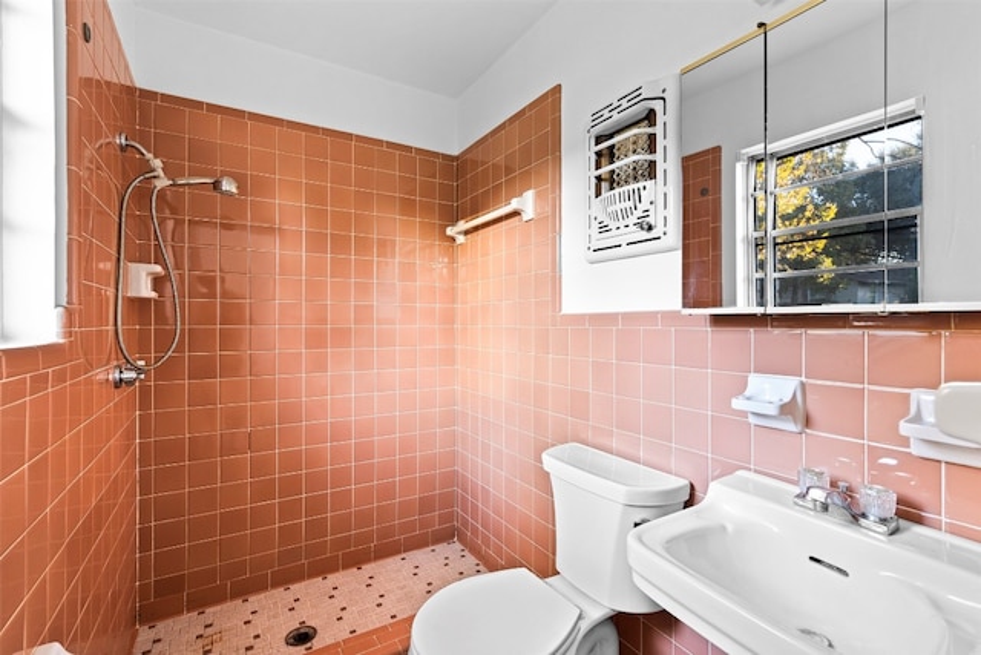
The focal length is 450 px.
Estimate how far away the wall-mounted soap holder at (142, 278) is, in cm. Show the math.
Edges: (124, 275), (164, 275)
Physical size ~ 14.1 cm
Size in pixels = 164 - 124 = 40 px
Distance from the camera = focal length * physical size / size in pixels = 450 * 14.1 / 40 = 158.6 cm
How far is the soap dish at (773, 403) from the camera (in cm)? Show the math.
Edges: (730, 403), (805, 403)
Physical size ~ 17.3 cm
Size in pixels = 805 - 730 = 75 px
Distance from the camera = focal length * physical size / size in pixels = 450 * 17.3 / 75 = 103.8 cm
